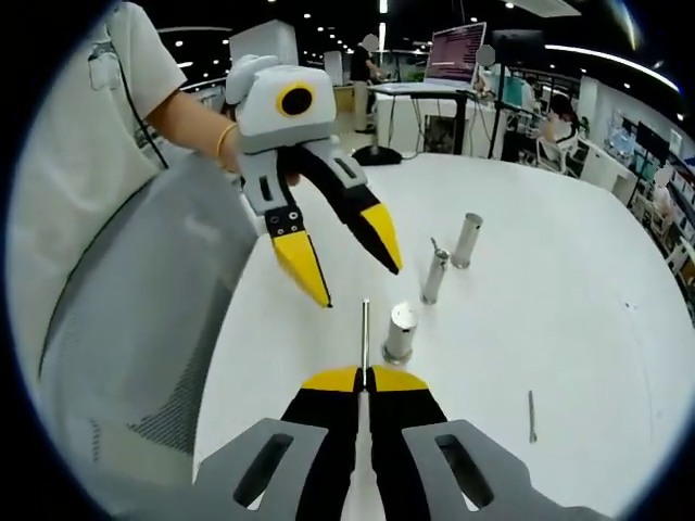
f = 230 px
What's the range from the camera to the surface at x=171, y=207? approximately 20.4 cm
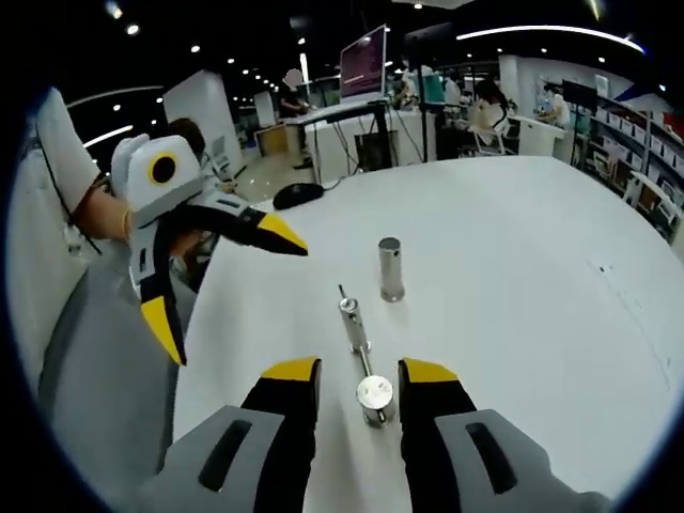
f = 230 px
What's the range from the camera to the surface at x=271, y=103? approximately 392.9 cm
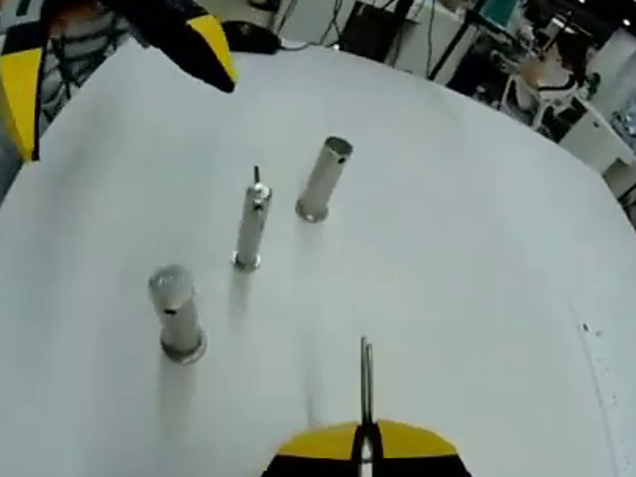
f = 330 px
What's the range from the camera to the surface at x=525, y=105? approximately 180.8 cm
